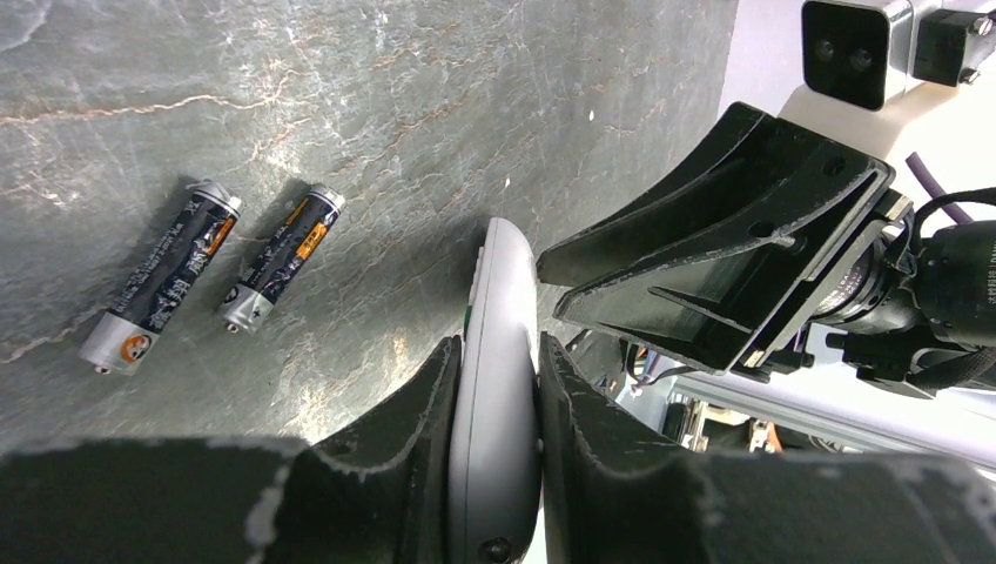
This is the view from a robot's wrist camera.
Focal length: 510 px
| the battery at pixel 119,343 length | 4.2 centimeters |
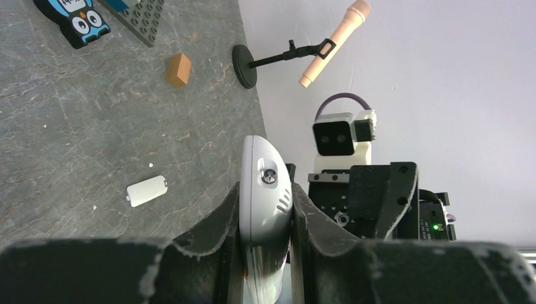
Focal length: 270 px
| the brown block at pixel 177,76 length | 5.7 centimeters |
